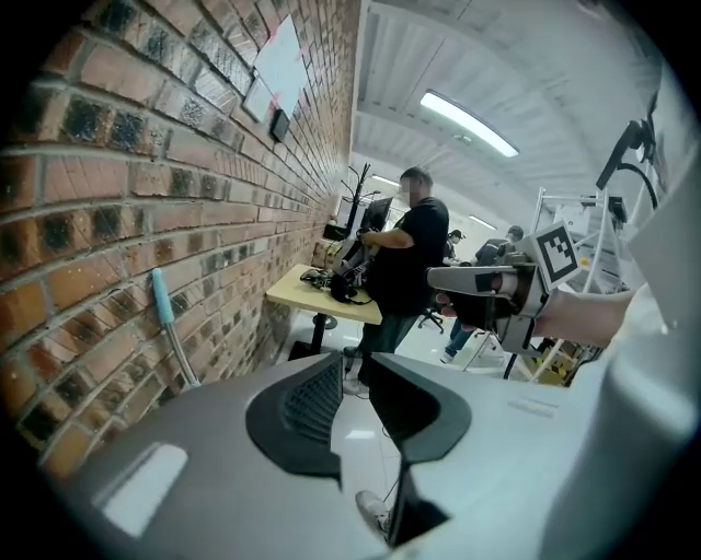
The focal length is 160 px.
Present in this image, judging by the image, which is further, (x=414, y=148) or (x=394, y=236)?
(x=414, y=148)

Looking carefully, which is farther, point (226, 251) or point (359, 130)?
point (359, 130)

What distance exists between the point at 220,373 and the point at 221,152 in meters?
0.657

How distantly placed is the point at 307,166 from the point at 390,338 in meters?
1.190

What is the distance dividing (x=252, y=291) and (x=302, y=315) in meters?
1.393

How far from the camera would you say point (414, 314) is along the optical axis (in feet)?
3.126

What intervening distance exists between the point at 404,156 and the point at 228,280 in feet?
13.413

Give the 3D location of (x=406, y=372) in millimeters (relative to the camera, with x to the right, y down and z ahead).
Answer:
(30, 54, 81)

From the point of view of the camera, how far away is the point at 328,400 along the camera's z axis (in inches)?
3.52

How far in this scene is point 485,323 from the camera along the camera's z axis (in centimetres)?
19.0

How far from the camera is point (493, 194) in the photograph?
120.82 inches

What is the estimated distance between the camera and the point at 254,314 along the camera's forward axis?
0.680 meters

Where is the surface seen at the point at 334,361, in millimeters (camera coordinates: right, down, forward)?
(-11, 54, 96)

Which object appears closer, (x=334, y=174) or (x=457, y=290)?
(x=457, y=290)

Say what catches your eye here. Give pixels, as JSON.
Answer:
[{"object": "mop pole", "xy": [163, 300]}]

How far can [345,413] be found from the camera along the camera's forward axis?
947 mm

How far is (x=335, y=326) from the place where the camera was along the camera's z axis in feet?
6.195

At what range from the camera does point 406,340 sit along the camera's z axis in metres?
2.014
